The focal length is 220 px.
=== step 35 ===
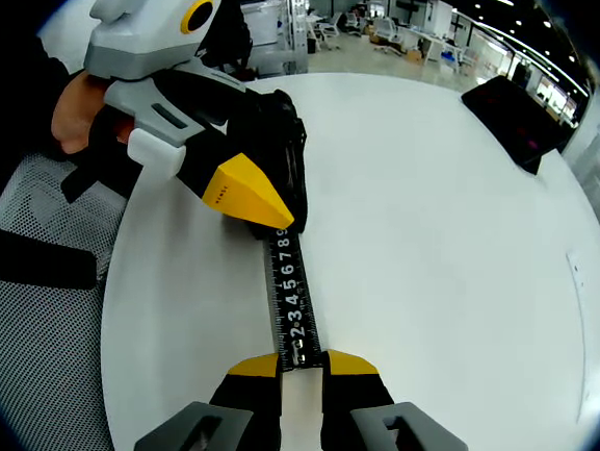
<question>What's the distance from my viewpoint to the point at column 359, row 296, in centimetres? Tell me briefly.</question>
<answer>Estimated at 13.4 centimetres.</answer>
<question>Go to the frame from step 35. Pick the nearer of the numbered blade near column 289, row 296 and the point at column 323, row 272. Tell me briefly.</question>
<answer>Going with the numbered blade near column 289, row 296.</answer>
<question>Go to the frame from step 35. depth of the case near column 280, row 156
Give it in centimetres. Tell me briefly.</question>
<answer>Depth: 13.3 centimetres.</answer>
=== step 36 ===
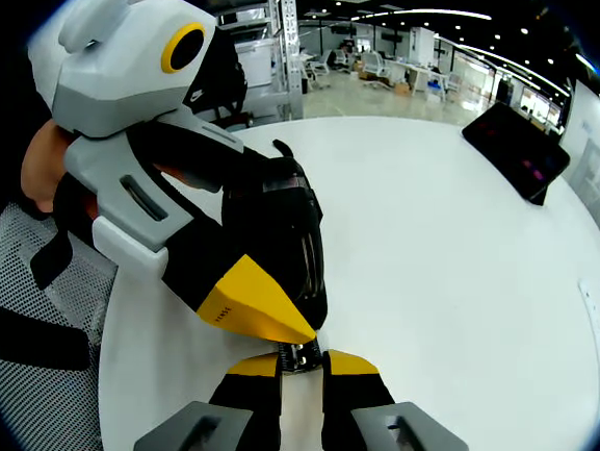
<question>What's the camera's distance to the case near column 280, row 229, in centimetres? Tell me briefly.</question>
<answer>About 10.6 centimetres from the camera.</answer>
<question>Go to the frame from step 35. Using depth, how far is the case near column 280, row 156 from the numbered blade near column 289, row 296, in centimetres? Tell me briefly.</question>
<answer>~8.4 centimetres</answer>
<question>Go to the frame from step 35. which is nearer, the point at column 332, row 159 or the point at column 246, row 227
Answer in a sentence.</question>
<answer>The point at column 246, row 227 is the nearer one.</answer>
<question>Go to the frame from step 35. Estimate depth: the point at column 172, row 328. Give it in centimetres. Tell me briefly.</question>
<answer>Depth: 12.8 centimetres.</answer>
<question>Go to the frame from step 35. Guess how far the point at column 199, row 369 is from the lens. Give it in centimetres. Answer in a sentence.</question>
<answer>Its depth is about 11.4 centimetres.</answer>
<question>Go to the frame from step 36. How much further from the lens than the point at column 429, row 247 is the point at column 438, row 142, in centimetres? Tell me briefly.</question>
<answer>12.2 centimetres behind.</answer>
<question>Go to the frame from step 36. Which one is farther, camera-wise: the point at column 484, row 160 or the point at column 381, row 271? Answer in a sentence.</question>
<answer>The point at column 484, row 160 is further away.</answer>
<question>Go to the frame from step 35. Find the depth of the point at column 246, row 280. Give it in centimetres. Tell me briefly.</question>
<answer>Roughly 14.5 centimetres from the viewpoint.</answer>
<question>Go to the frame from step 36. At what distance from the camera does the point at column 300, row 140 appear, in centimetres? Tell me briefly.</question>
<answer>About 32.0 centimetres from the camera.</answer>
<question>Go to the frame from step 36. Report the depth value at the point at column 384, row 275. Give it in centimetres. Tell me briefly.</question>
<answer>Maybe 14.8 centimetres.</answer>
